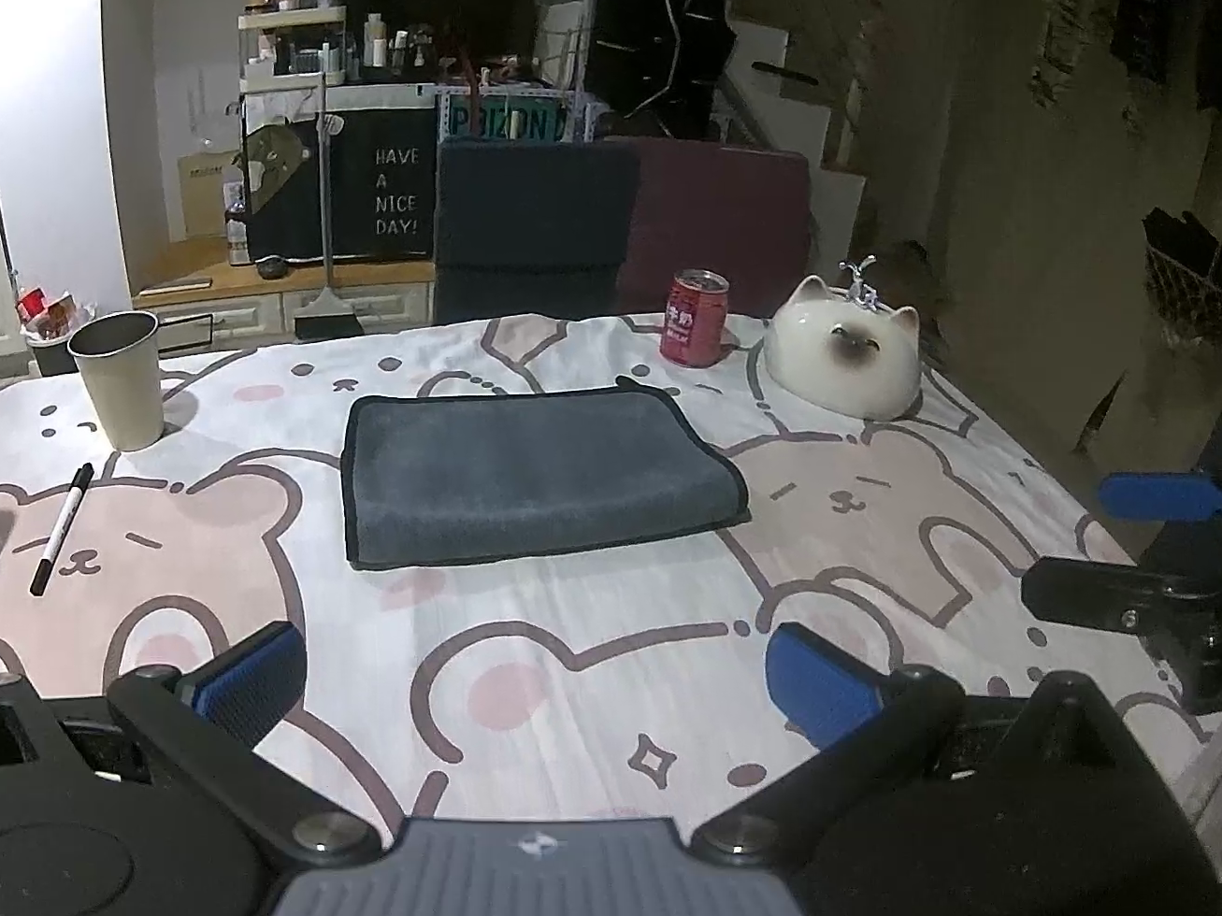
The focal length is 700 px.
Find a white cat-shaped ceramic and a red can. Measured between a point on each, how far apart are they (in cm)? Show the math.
White cat-shaped ceramic: at (846, 355), depth ≈ 64.3 cm
Red can: at (701, 296), depth ≈ 67.7 cm
Offset across the image ≈ 15.5 cm
Depth offset = 67.7 − 64.3 = 3.4 cm
Straight-line distance = √(offset across the image² + depth offset²) = √(15.5² + 3.4²) = 15.9 cm
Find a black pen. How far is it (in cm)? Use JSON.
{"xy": [82, 478], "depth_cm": 49.4}
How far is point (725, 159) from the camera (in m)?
1.920
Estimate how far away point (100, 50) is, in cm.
144.0
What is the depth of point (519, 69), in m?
2.079
